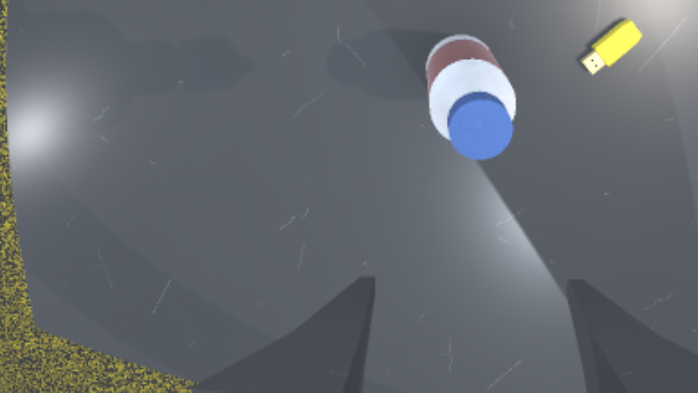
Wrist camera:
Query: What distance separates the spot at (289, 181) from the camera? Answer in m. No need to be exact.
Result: Along the camera's viewing axis, the spot at (289, 181) is 0.39 meters out.
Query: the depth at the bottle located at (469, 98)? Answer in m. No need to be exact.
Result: The z-distance from the camera to the bottle located at (469, 98) is 0.24 meters.
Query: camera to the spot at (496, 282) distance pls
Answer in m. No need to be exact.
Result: Measured from the camera, the spot at (496, 282) is 0.42 meters away.
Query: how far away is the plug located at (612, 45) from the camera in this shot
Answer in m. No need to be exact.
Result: The image puts the plug located at (612, 45) at a depth of 0.31 meters.
